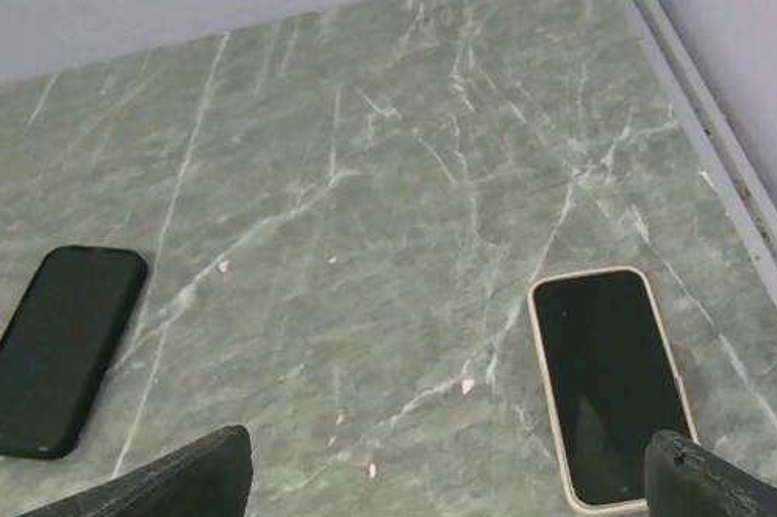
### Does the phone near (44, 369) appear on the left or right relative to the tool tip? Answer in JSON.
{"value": "left"}

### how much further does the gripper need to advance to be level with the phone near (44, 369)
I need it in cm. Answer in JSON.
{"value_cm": 18.7}

